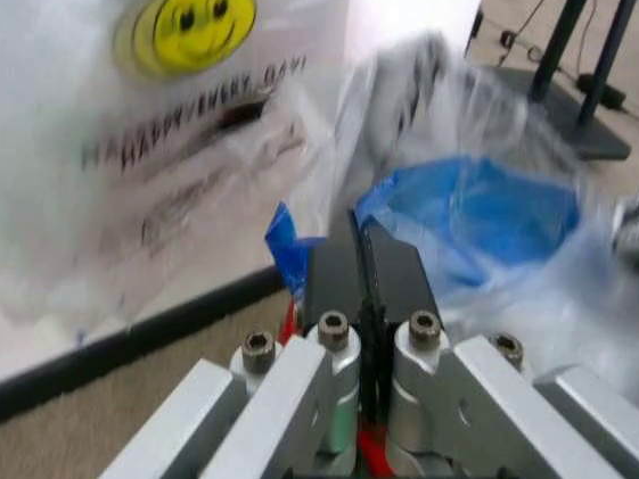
the point at x=284, y=57 distance from viewpoint ... 0.403 m
the point at x=195, y=96 z distance from camera ... 0.353 m
estimated depth of the point at x=191, y=281 ... 0.519 m
further back: the point at x=418, y=18 or the point at x=196, y=211 ... the point at x=418, y=18
